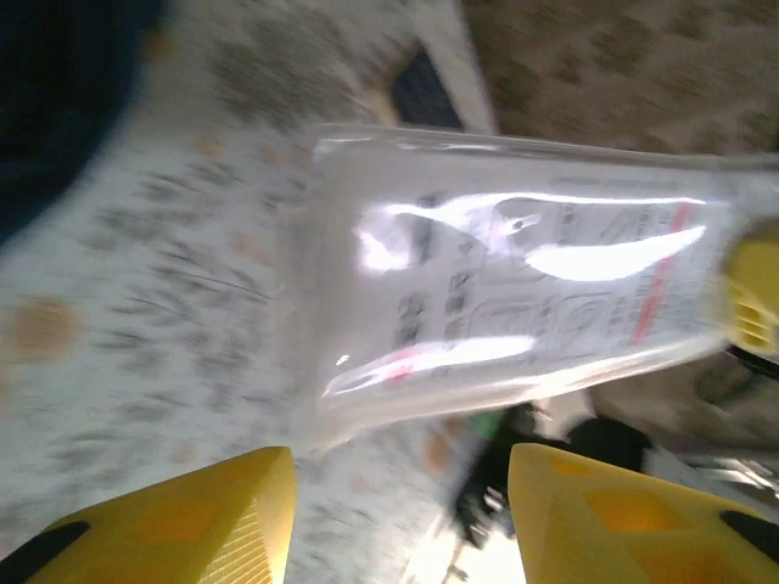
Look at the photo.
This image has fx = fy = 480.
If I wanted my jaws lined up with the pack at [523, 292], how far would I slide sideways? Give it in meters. About 0.036 meters to the right, I think.
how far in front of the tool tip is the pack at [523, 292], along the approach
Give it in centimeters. 5.6 centimeters from the fingertips.
